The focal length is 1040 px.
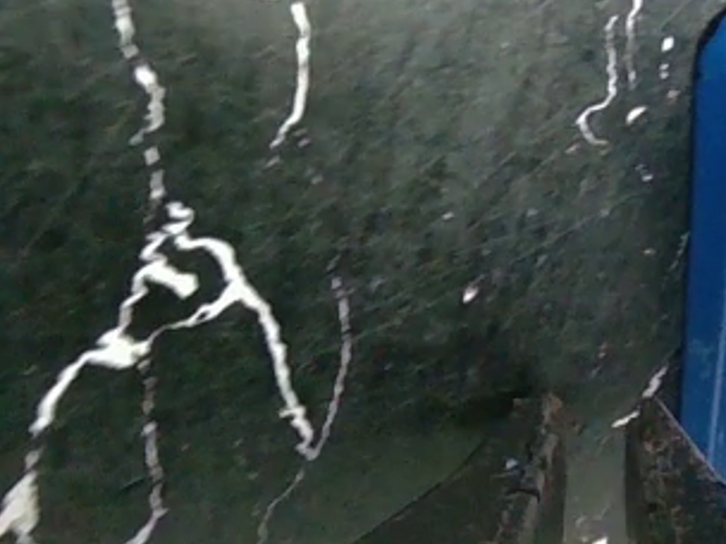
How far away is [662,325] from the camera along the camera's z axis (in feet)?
0.50

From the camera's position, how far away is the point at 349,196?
10.7 cm

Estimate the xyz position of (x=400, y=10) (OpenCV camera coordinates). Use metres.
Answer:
(0.004, -0.024, 0.097)

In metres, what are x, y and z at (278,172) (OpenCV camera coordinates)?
(-0.007, -0.009, 0.101)

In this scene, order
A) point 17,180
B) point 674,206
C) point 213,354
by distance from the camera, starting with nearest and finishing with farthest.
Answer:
point 17,180 → point 213,354 → point 674,206

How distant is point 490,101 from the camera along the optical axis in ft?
0.36

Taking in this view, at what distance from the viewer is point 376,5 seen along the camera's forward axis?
0.313 feet

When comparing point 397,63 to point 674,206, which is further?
point 674,206

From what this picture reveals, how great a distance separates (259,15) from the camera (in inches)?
3.55

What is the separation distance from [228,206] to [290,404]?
2.9cm

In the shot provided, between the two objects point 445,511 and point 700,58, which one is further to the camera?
point 700,58

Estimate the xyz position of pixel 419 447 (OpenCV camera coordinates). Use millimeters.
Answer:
(8, 23, 137)

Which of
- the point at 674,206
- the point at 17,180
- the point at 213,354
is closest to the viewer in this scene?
the point at 17,180

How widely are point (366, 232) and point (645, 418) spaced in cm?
4.4

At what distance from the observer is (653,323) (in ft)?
0.49

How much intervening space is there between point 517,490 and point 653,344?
2.34 inches

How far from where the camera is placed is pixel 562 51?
110mm

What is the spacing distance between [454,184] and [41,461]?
4.9cm

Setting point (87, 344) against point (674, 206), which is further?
point (674, 206)

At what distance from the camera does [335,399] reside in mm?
123

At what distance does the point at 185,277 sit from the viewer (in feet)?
0.34

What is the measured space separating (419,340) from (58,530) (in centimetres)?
4.3
